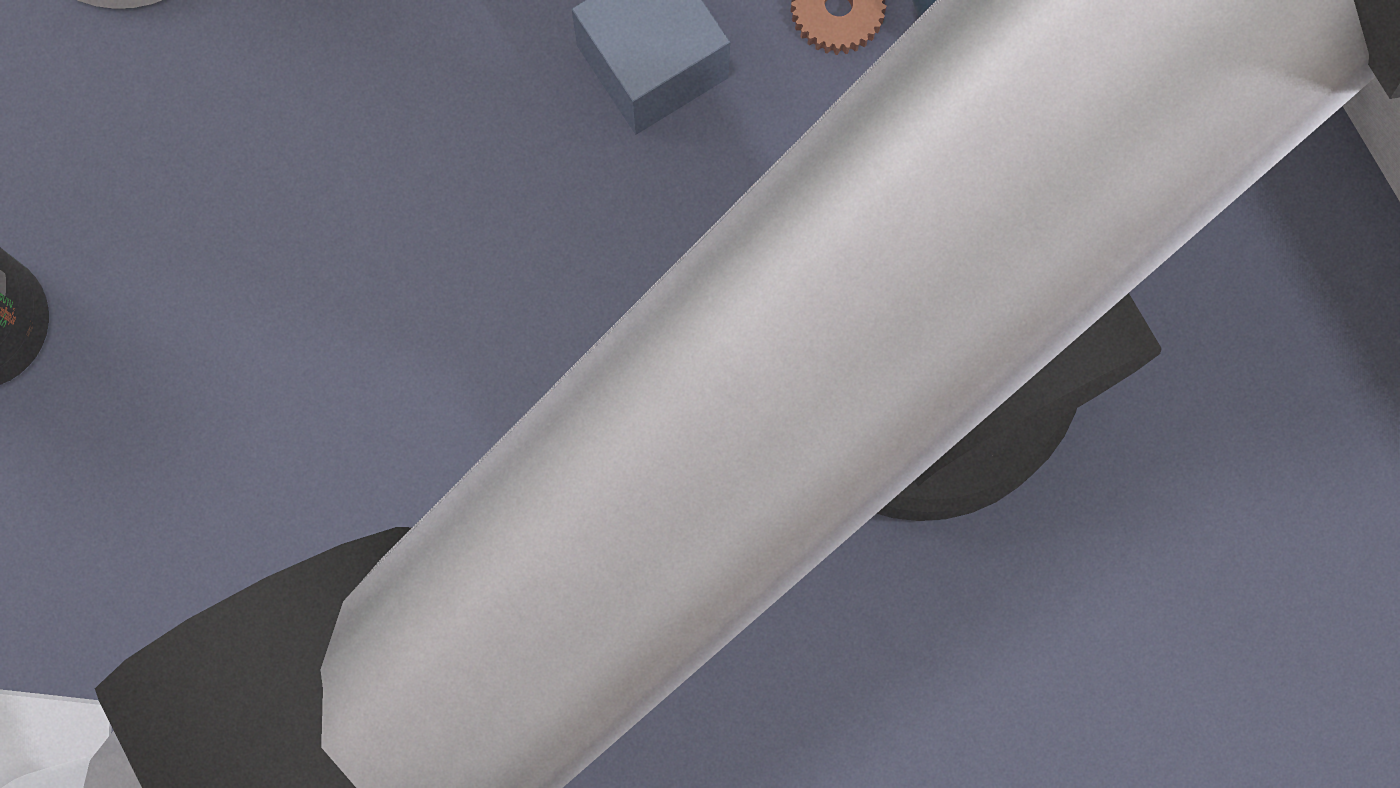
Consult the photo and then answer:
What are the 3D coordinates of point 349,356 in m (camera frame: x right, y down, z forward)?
(-0.132, -0.014, 0.825)

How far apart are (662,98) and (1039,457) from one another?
0.634ft

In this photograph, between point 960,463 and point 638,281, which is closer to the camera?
point 960,463

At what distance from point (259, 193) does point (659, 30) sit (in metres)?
0.167

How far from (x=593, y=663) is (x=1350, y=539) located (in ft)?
1.459

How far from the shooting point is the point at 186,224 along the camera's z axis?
32.83 inches

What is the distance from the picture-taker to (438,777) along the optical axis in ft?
1.568

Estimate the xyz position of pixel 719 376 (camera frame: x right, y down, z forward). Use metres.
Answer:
(0.004, -0.003, 0.427)

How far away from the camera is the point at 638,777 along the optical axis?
79.9cm

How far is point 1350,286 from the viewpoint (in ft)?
2.730

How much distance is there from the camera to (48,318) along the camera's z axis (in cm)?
82.2

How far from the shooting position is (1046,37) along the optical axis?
388 millimetres

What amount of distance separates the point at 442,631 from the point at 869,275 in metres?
0.126

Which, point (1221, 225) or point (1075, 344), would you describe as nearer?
point (1075, 344)

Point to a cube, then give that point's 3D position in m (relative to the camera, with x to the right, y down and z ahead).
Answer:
(652, 53), at (-0.017, -0.125, 0.802)

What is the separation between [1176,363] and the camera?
2.712 ft

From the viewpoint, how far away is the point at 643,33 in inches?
31.64
